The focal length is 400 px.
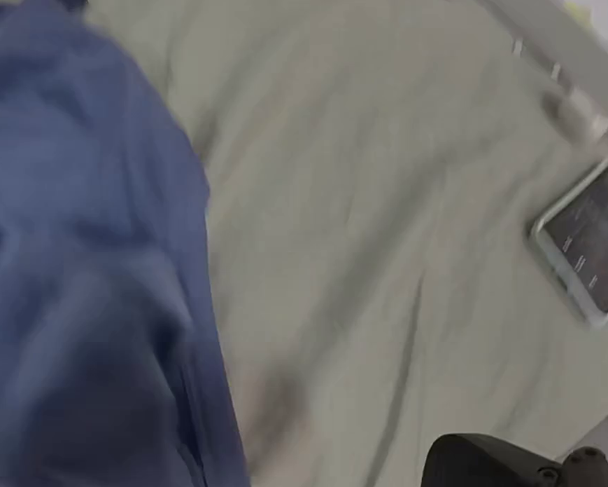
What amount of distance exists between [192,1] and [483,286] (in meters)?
0.314

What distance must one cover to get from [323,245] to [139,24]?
0.239 meters

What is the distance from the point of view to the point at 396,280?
196 millimetres

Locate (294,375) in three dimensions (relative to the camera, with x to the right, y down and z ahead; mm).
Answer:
(-2, 56, 165)

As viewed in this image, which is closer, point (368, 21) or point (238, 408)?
point (238, 408)

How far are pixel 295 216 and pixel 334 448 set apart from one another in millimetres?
112

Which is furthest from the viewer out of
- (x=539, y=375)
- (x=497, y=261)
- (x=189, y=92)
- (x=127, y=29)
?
(x=127, y=29)

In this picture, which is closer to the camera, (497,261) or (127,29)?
(497,261)

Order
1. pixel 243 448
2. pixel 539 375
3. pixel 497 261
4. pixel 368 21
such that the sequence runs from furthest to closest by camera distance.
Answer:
pixel 368 21
pixel 497 261
pixel 539 375
pixel 243 448

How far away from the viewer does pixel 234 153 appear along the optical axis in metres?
0.218

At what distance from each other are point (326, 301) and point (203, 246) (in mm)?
64

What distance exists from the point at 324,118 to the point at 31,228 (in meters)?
0.193

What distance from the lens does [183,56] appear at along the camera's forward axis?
258mm

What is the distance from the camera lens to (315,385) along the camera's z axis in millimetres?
165

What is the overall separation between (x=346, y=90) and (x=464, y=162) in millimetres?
92

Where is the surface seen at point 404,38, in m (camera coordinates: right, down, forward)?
(0.095, -0.173, 0.314)

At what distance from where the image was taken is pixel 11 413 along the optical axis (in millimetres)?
147

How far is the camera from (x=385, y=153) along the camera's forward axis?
23.8cm

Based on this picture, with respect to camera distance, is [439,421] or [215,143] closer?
[439,421]

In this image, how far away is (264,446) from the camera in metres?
0.148

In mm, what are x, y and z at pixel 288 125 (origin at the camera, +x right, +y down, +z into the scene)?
(-7, -72, 236)

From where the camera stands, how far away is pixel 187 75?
24.7 centimetres

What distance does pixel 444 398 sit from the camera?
0.171 metres
